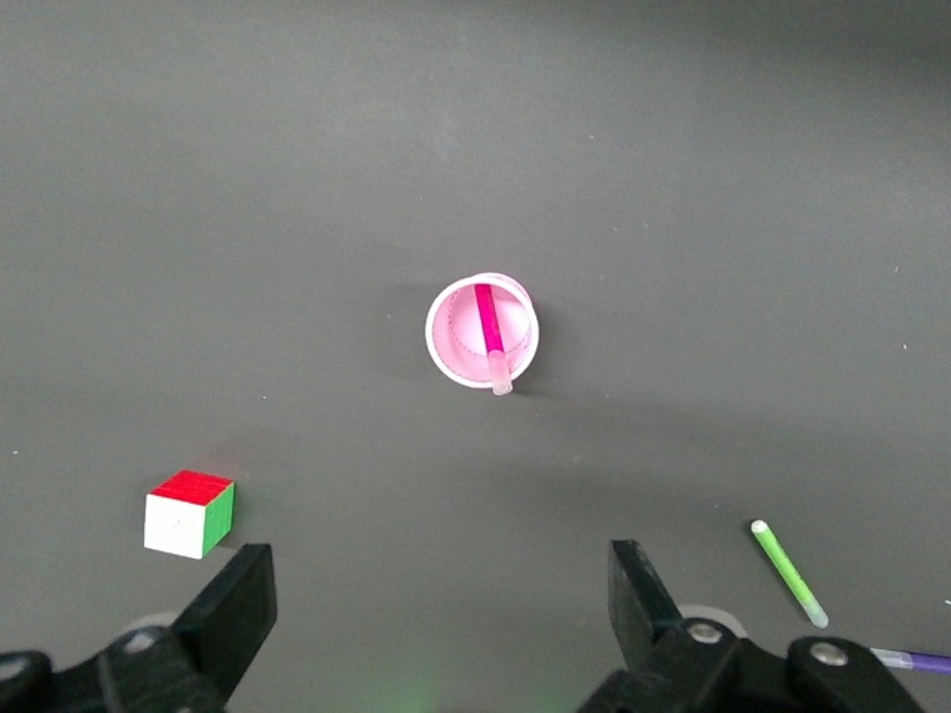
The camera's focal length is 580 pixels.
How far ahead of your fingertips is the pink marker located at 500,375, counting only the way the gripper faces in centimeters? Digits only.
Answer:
30.1
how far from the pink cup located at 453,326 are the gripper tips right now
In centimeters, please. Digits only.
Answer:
38.4
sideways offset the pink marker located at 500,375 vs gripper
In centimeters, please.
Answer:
right by 2.6
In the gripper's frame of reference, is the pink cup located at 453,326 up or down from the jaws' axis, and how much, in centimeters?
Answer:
up by 6.4
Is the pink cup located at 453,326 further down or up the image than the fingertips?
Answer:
up
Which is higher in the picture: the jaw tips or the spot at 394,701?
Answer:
the jaw tips
